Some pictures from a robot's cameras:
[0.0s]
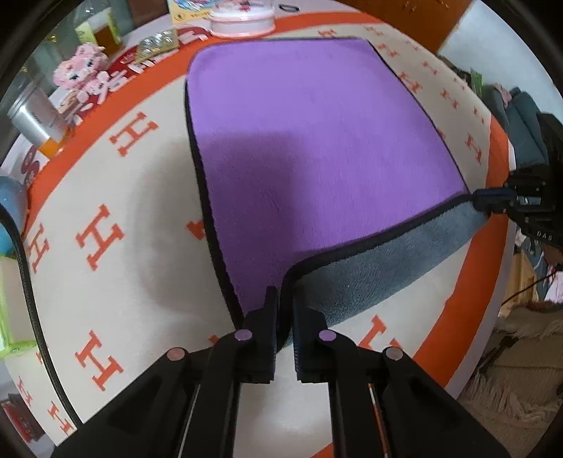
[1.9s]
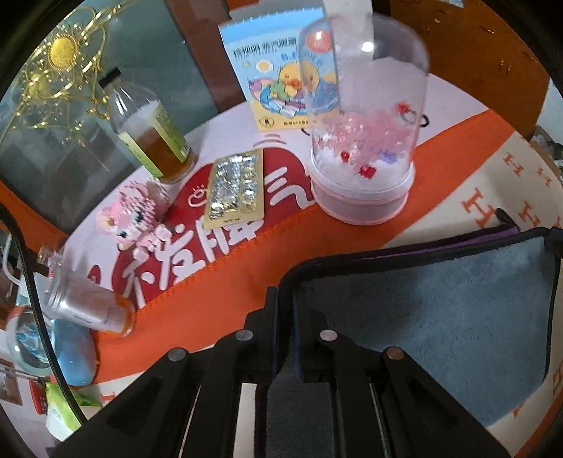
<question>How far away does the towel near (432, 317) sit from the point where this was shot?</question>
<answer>129mm.</answer>
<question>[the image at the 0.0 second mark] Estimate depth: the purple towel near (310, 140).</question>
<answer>167mm.</answer>
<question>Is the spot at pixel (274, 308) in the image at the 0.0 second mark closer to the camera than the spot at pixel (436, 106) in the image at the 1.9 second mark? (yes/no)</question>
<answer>Yes.</answer>
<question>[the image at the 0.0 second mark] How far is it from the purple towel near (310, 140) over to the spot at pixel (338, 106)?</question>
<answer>62mm.</answer>
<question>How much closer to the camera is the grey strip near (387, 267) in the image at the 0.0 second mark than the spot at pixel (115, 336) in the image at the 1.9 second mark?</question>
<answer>51mm.</answer>
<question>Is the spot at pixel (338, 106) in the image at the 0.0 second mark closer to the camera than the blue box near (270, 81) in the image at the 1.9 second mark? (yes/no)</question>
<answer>Yes.</answer>
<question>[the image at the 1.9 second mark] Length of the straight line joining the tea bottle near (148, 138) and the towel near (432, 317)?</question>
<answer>349mm.</answer>
